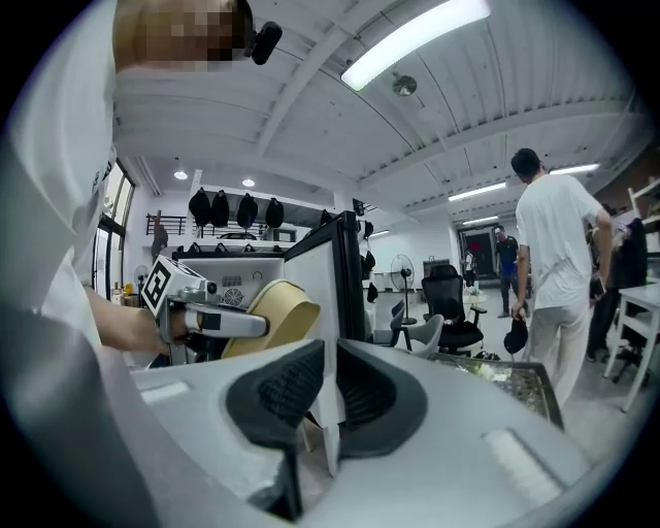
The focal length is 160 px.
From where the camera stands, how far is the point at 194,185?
0.88 m

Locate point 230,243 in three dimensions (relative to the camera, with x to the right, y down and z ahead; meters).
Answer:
(-0.745, -0.143, 1.038)

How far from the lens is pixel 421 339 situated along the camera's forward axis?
1132 millimetres

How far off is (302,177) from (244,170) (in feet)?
3.45

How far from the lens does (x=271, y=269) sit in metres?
0.73

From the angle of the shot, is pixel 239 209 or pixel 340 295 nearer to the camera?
pixel 340 295

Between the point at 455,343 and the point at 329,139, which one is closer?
the point at 455,343

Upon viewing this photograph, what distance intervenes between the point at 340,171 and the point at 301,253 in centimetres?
272.2

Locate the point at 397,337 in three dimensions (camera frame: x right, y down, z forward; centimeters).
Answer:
(60.9, 68.3, 128.3)

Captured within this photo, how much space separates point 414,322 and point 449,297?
1393 mm

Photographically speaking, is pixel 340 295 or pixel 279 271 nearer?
pixel 340 295

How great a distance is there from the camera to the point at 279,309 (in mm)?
176

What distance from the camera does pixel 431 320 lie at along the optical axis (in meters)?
1.07

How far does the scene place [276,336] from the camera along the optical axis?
172 mm

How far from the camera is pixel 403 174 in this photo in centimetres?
261.8

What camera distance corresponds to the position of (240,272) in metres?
0.69

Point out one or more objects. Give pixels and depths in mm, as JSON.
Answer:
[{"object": "container", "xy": [270, 315], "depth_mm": 176}]

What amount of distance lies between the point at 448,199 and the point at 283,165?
12.759ft
